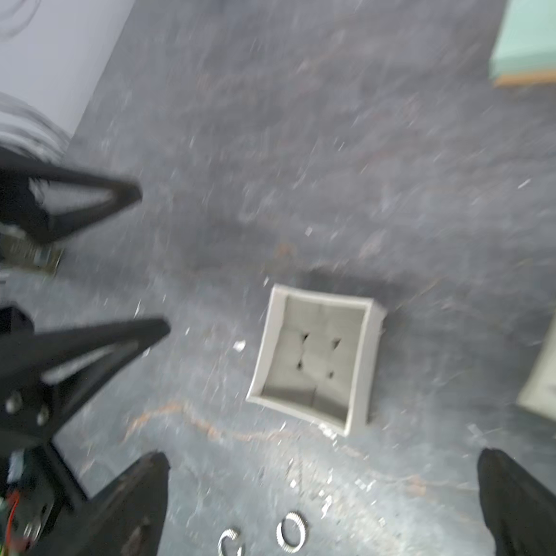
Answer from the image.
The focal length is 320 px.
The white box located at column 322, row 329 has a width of 8.2 centimetres.
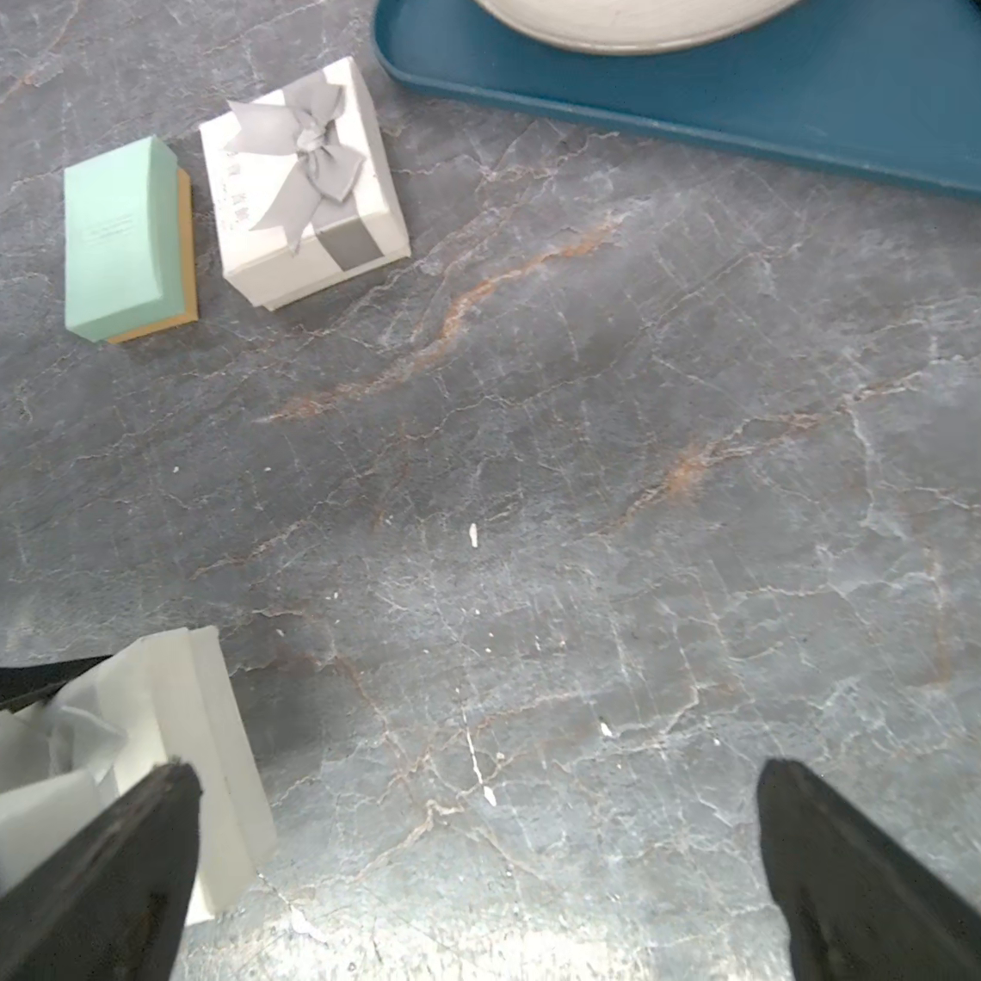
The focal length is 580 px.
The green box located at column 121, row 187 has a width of 5.2 centimetres.
